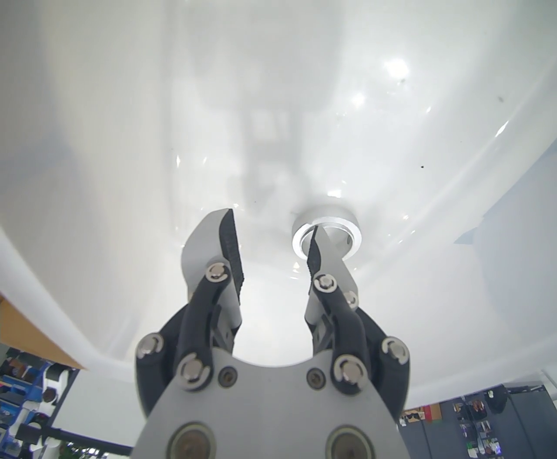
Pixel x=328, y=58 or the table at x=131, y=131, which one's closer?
pixel x=328, y=58
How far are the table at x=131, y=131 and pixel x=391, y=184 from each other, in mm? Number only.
162
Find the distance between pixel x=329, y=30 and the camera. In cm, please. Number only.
8.4
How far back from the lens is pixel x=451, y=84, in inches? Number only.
3.6
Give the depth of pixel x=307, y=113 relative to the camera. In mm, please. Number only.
107
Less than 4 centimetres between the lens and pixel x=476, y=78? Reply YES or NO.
NO
